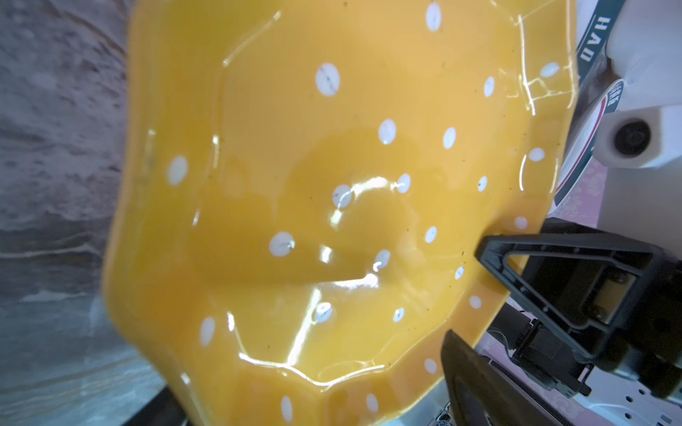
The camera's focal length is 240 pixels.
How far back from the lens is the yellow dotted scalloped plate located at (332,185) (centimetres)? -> 9.6 cm.
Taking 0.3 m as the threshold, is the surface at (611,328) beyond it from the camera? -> No
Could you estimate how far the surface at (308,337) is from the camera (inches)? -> Looks like 4.6 in.
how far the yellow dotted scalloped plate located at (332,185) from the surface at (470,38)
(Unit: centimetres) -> Roughly 7.9 cm in a straight line.
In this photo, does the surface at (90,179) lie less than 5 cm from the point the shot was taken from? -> No
